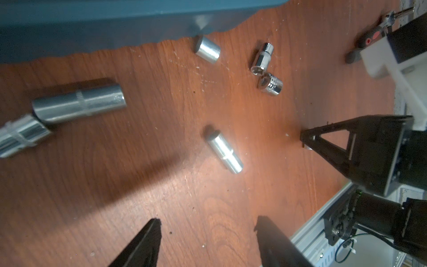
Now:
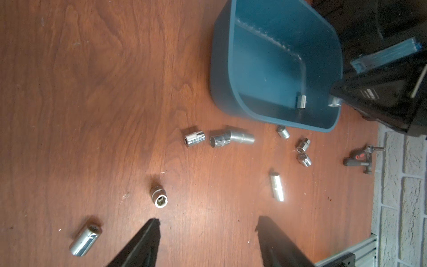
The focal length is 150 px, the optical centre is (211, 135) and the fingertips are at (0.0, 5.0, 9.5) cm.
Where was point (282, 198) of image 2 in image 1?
[239, 166]
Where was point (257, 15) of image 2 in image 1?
out of view
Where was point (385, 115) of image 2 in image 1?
out of view
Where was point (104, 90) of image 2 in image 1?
out of view
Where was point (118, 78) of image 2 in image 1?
out of view
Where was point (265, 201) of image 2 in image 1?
[214, 180]
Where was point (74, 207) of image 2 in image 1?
out of view
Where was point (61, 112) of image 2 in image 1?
out of view
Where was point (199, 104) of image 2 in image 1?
out of view
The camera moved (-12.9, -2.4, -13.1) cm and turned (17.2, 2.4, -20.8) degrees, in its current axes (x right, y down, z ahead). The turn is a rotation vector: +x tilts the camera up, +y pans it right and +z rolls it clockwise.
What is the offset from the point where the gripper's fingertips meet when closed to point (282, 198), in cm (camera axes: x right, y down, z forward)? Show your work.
Match in image 1: (239, 166)
Lens distortion: small
Corrected for the turn = (239, 166) rotated by (-17.2, -2.4, 20.8) degrees = (213, 225)
Parallax in x = 213 - 282 = -69 px
Pixels from centre = 213 - 211 = 2 px
Depth = (focal length · move right - pixels from centre · move ahead) / parallax = (150 · (-12.9) - 2 · (-13.1)) / (-69) = (-1935 - (-26.2)) / (-69) = -1908.8 / (-69) = 27.7 cm
Right of the camera ≈ 13.3 cm
Down from the camera ≈ 10.9 cm
From the fingertips = (right, down, depth) - fingertips = (13.3, 10.9, 27.7) - (0.0, 5.0, 9.5) = (13.3, 5.9, 18.2) cm
Would the fingertips close on that exact spot? no
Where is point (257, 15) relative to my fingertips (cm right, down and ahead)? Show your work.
Match in image 1: out of view, so can't triangulate
Depth by eye ≈ 22.5 cm
Right of the camera ≈ 7.0 cm
Down from the camera ≈ -16.9 cm
From the fingertips = (right, down, depth) - fingertips = (7.0, -16.9, 22.5) - (0.0, 5.0, 9.5) = (7.0, -21.9, 13.0) cm
Would the fingertips close on that exact spot? no
